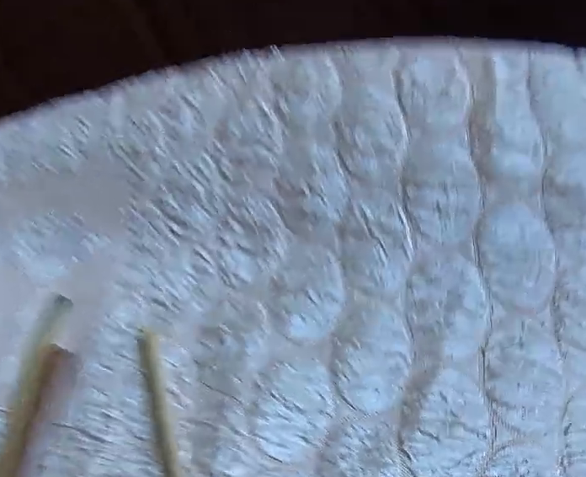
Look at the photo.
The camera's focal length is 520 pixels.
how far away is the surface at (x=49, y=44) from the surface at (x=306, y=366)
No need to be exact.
roughly 78 centimetres
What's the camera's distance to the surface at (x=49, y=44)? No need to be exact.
roughly 75 centimetres
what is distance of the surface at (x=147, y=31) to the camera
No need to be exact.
roughly 75 centimetres
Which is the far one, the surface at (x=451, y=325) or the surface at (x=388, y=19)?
the surface at (x=388, y=19)
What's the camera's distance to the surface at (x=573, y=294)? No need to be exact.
roughly 18 centimetres
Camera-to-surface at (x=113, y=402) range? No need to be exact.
roughly 19 centimetres
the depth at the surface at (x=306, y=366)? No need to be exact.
roughly 19 centimetres
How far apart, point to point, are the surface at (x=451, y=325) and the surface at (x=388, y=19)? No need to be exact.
roughly 66 centimetres
